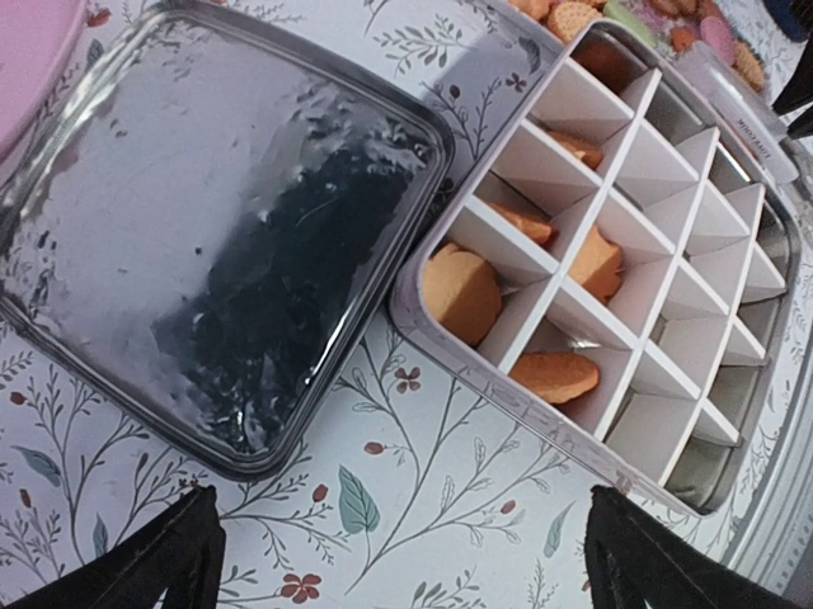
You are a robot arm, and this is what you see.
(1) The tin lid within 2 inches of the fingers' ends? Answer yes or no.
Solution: no
